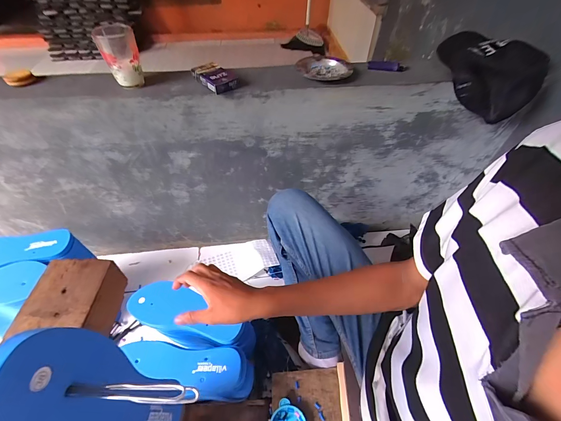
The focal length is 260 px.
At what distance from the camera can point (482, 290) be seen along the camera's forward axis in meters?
0.216

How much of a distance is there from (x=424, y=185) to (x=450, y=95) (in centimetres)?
27.5

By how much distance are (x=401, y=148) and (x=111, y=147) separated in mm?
677

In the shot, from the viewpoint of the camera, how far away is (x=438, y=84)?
0.538m

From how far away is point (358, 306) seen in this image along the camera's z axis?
40.4cm

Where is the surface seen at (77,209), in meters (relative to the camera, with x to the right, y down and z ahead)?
(-0.546, -0.002, 0.709)

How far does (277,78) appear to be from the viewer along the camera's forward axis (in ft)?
1.718

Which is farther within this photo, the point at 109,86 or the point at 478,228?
the point at 109,86

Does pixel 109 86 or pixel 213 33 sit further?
pixel 213 33

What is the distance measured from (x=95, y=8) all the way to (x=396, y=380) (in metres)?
2.234

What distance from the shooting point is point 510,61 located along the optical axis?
1.685 feet

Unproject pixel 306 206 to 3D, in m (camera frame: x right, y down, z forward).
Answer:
(0.053, -0.008, 0.528)

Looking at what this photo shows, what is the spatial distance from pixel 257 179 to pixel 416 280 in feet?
1.466

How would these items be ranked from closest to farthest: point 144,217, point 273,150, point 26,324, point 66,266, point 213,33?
point 26,324, point 66,266, point 273,150, point 144,217, point 213,33

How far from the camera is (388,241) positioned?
2.782 ft

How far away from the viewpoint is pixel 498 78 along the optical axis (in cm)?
51.3

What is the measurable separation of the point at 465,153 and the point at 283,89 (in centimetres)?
50.8

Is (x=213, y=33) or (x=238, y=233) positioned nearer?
(x=238, y=233)

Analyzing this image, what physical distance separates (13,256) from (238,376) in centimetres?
53.2

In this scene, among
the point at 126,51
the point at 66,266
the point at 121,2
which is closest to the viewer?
the point at 66,266

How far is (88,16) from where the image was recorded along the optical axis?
149.5 centimetres

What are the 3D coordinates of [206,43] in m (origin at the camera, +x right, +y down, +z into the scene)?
(-0.494, -1.113, 1.756)

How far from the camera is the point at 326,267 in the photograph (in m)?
0.504
